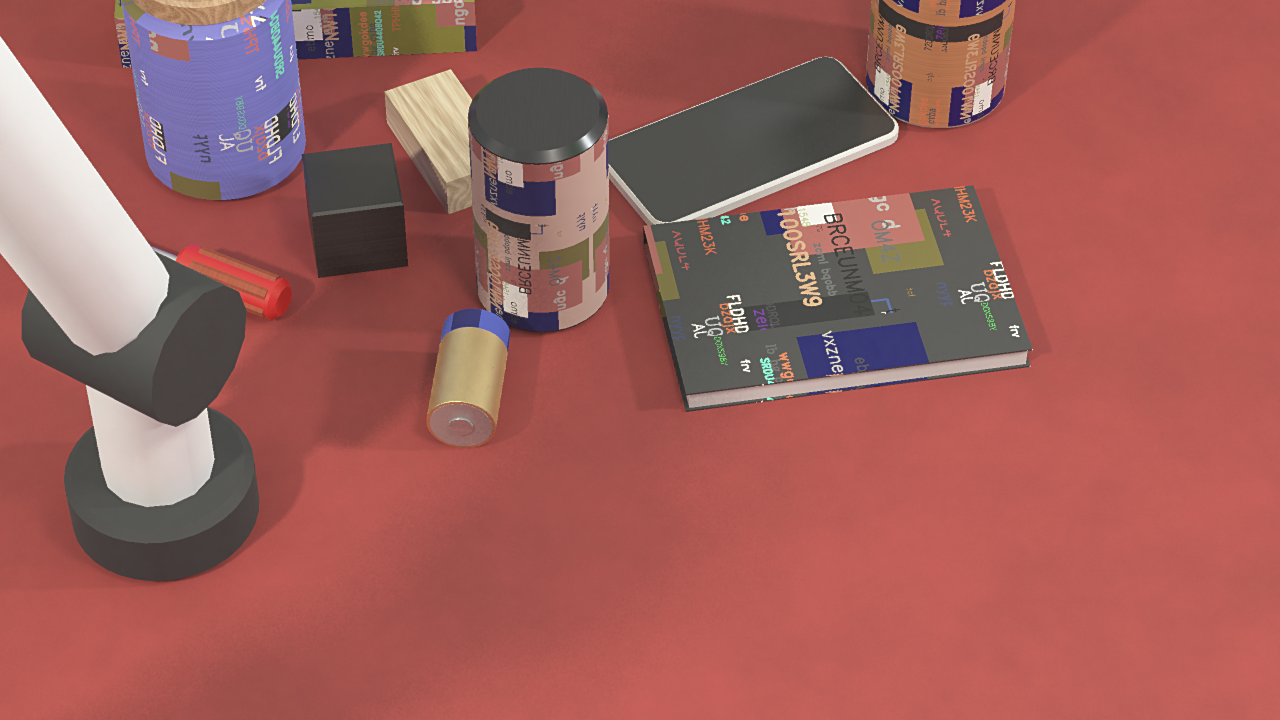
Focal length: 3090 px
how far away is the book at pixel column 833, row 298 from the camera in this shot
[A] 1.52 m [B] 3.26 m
[A]
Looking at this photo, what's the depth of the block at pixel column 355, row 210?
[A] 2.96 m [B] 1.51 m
[B]
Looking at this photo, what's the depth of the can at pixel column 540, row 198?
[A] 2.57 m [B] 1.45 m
[B]
